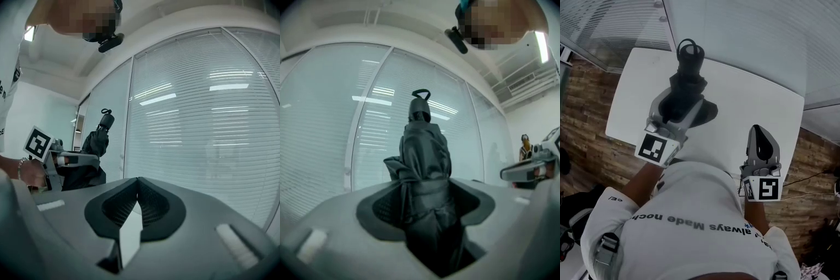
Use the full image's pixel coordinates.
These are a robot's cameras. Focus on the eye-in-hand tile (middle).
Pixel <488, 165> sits 92.9 cm from the camera.
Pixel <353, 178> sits 36.4 cm from the camera.
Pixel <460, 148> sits 74.5 cm from the camera.
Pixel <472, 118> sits 97.8 cm from the camera.
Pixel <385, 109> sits 52.7 cm from the camera.
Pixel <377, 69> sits 54.1 cm from the camera.
